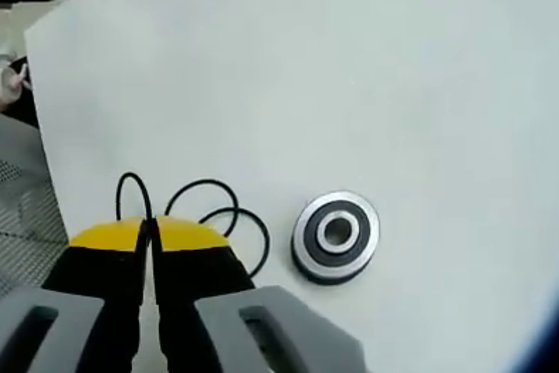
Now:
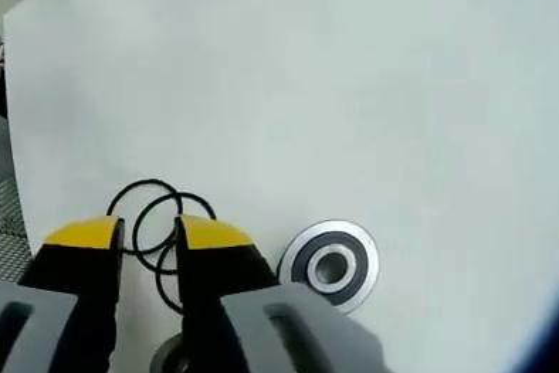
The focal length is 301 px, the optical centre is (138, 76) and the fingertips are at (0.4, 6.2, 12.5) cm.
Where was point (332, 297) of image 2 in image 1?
[339, 258]
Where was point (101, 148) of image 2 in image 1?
[128, 148]
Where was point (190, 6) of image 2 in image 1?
[203, 14]
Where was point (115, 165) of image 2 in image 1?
[143, 163]
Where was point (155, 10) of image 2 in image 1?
[171, 20]
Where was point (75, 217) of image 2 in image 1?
[101, 219]
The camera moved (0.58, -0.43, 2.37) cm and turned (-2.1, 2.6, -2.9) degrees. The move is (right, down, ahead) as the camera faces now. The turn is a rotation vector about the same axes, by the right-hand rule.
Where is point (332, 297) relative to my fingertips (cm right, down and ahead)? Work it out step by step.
Same point in image 1: (339, 258)
Lens distortion: too large to triangulate
Depth ≈ 7.0 cm
Right of the camera ≈ 7.1 cm
Down from the camera ≈ 8.1 cm
Offset = (right, down, depth) - fingertips = (7.1, 8.1, 7.0) - (0.4, 6.2, 12.5) = (6.7, 1.9, -5.5) cm
Between the fingers? no
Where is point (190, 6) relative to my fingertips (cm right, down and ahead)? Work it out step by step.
Same point in image 1: (203, 14)
Lens distortion: small
Without the rotation = (203, 14) rotated by (2.1, -2.6, 2.9) degrees = (193, 6)
Shift in x = 193 - 190 = 3 px, too small to triangulate
Depth ≈ 26.8 cm
Right of the camera ≈ 4.8 cm
Down from the camera ≈ -6.4 cm
Offset = (right, down, depth) - fingertips = (4.8, -6.4, 26.8) - (0.4, 6.2, 12.5) = (4.4, -12.6, 14.3) cm
Between the fingers? no
